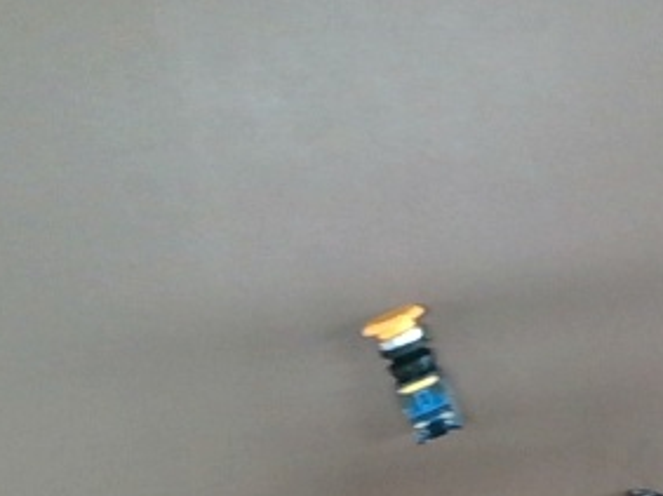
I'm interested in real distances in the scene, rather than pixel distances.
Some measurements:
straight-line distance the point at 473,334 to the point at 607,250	100 millimetres.
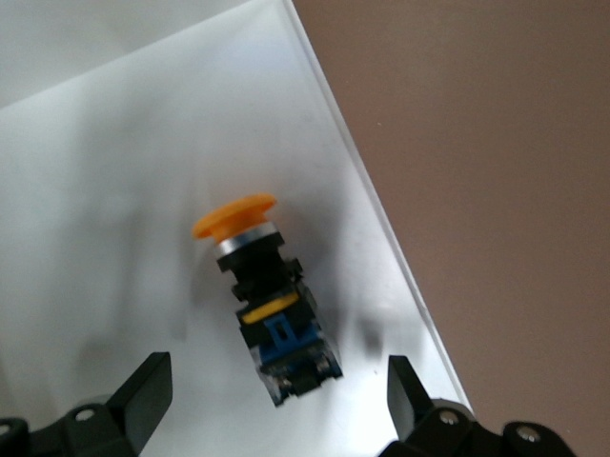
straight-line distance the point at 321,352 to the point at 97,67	181 millimetres.
